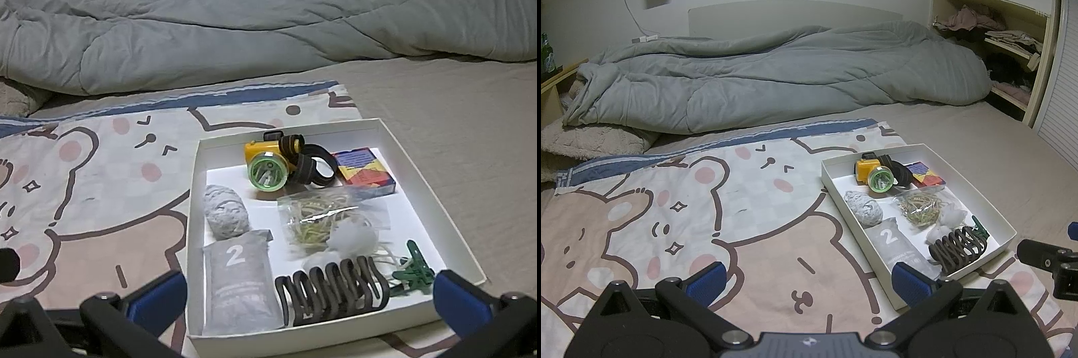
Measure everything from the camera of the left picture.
Quick one: depth of the coloured card box at [364, 172] in centimetres? Digits only.
50.1

Jaw opening for the grey wad at [226, 211] in centimetres? Digits only.
4.7

Report the depth value at the grey wad at [226, 211]. Give it in centimetres. Digits only.
41.3

What is the Euclidean distance between the grey wad at [226, 211] and the coloured card box at [364, 172] in centimetres? Digits only.
19.1

